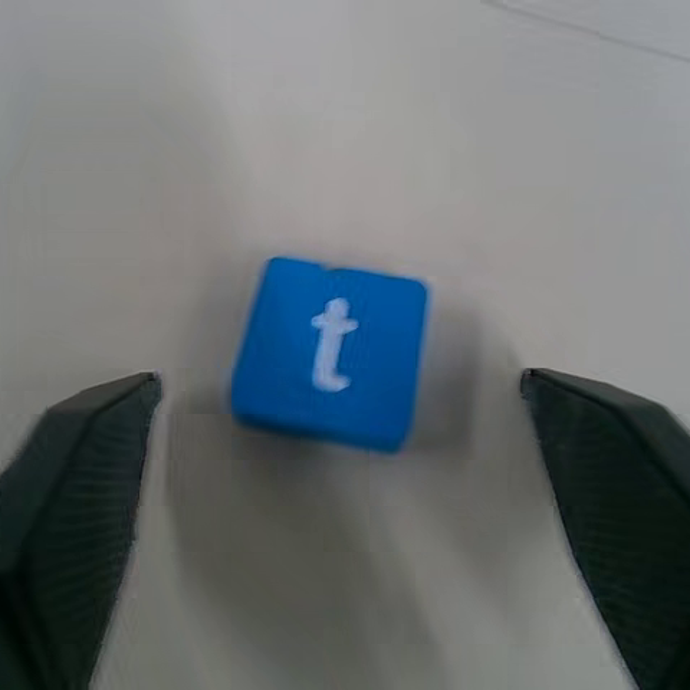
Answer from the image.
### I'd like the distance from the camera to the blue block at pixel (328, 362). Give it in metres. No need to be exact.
0.10

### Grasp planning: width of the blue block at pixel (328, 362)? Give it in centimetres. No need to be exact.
3

